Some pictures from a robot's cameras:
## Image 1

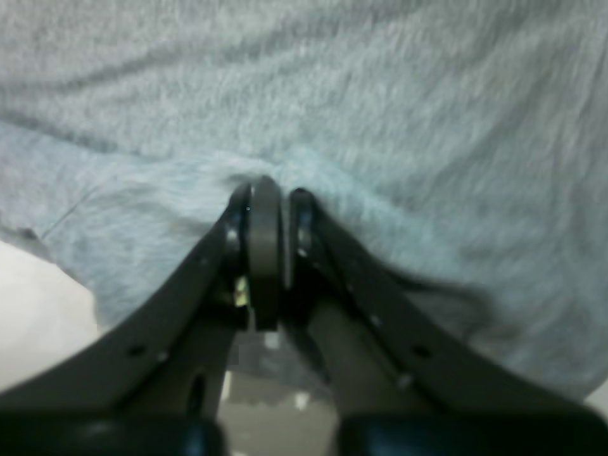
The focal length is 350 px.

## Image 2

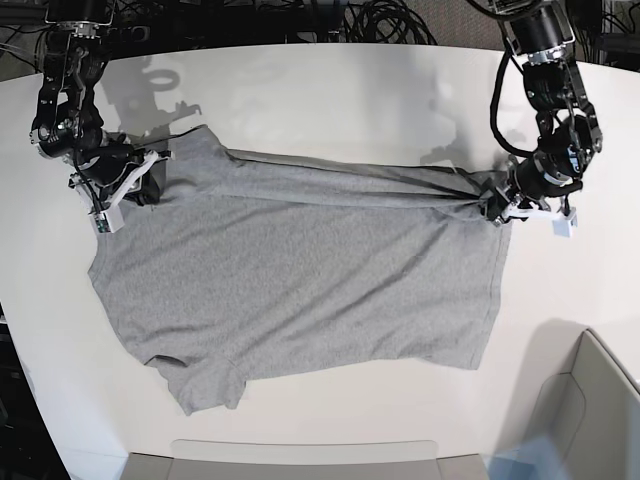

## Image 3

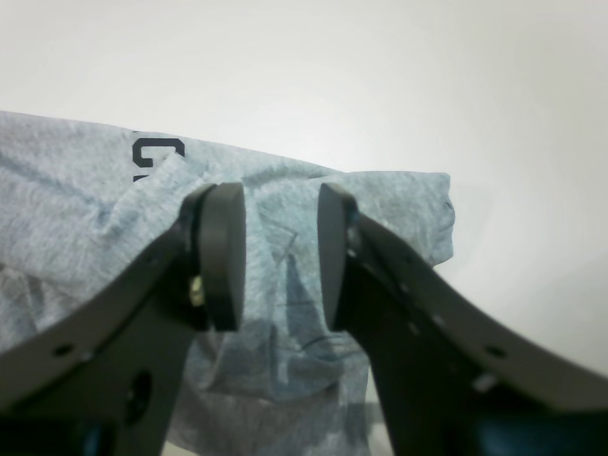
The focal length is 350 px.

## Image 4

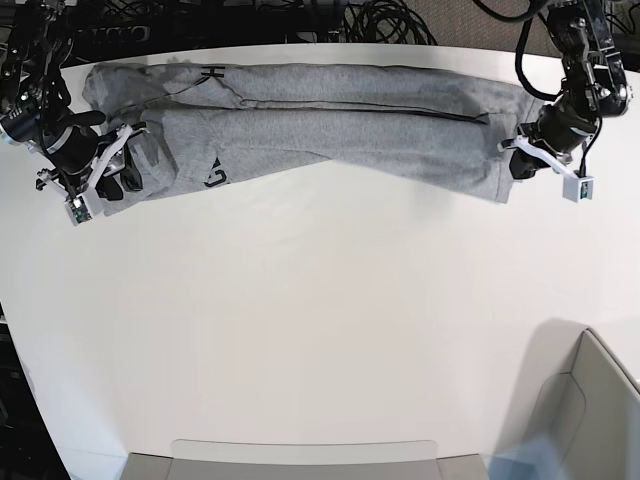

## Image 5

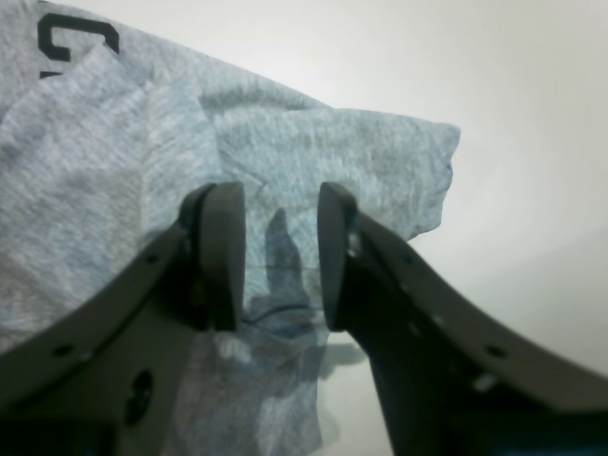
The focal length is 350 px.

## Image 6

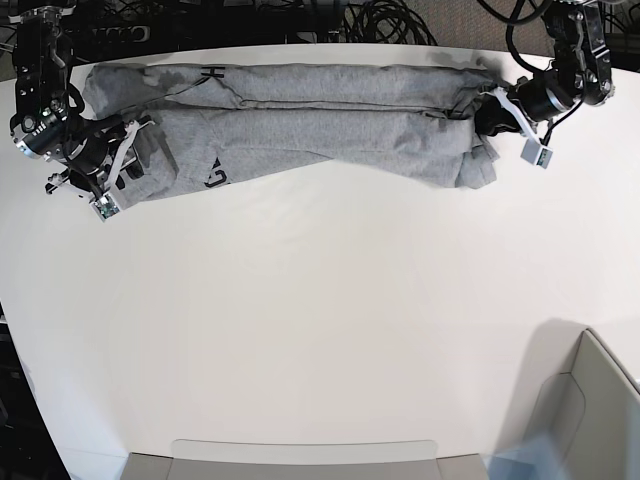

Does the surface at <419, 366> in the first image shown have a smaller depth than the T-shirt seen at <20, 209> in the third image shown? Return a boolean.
True
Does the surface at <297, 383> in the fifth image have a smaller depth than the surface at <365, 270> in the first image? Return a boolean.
False
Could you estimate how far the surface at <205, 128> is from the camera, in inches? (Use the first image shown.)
Approx. 5.7 inches.
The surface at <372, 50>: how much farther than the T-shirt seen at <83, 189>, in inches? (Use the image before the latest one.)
Approx. 1.5 inches.
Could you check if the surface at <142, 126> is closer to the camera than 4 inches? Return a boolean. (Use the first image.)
False
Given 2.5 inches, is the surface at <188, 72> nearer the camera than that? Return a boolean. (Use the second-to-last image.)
False
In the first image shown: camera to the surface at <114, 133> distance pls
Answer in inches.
Approx. 5.9 inches.
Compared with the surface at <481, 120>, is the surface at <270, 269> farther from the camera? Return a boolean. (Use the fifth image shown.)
False
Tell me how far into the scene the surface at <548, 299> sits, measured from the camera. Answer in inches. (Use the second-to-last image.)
Approx. 9.0 inches.
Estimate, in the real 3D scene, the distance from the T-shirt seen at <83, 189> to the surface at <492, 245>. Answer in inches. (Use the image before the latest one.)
Approx. 8.8 inches.
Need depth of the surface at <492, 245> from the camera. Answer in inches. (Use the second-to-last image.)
Approx. 8.5 inches.
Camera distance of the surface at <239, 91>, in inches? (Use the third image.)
Approx. 9.2 inches.
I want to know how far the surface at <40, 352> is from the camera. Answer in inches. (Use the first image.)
Approx. 6.9 inches.
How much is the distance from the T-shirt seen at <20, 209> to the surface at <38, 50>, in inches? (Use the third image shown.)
Approx. 4.4 inches.
